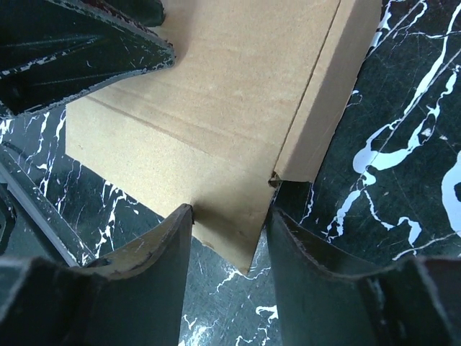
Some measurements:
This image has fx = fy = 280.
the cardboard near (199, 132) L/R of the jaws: Left
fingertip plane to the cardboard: 2.5 cm
